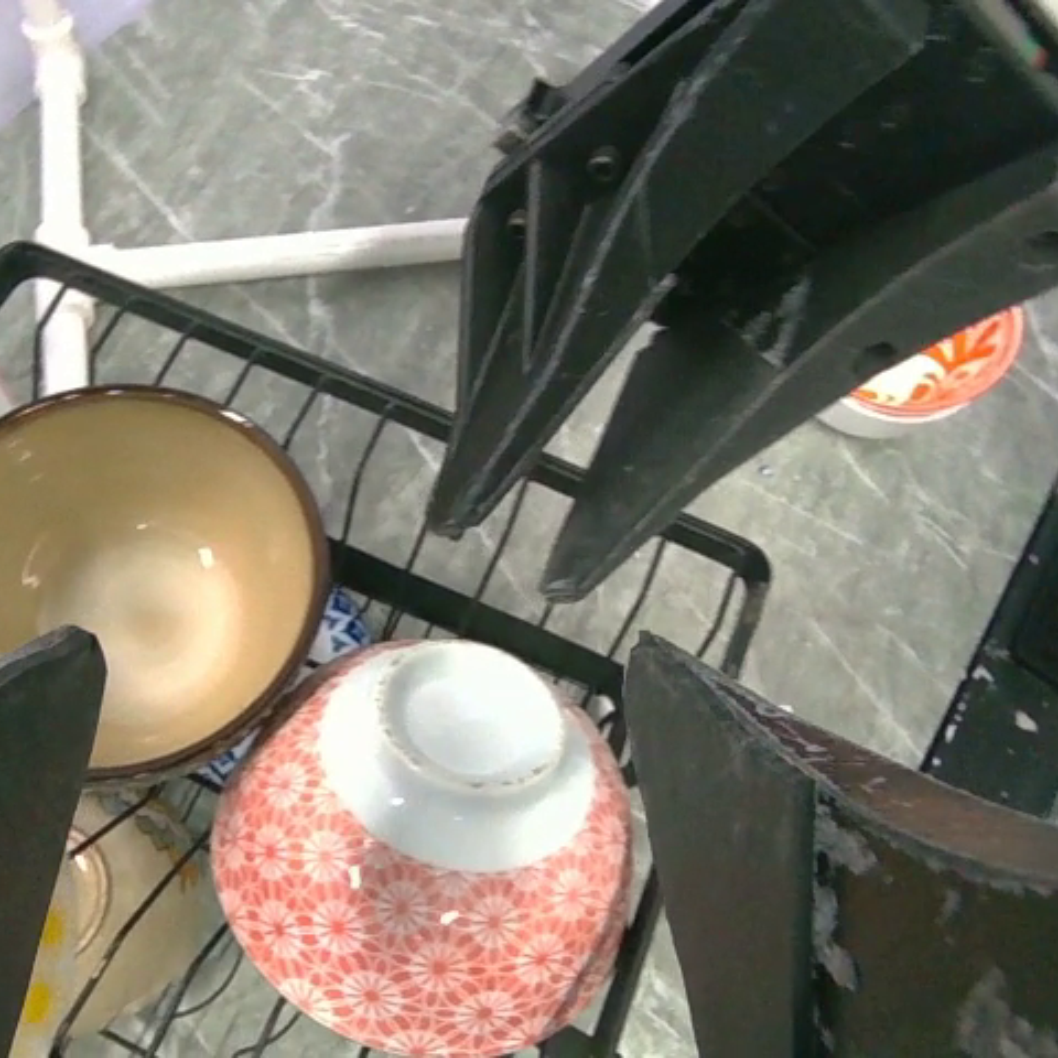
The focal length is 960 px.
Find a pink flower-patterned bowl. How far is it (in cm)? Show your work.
Location: (424, 854)
Endpoints: (273, 733), (604, 979)
Size in pixels = sqrt((604 - 273)^2 + (979 - 733)^2) = 412 px
Physical size: about 10.0 cm
Distance = focal length * physical size / size in pixels = 960 * 10.0 / 412 = 23.3 cm
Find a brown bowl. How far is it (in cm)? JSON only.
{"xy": [117, 519], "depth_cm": 28.6}
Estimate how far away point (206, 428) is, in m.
0.272
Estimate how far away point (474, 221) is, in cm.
21.5
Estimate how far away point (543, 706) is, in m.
0.236
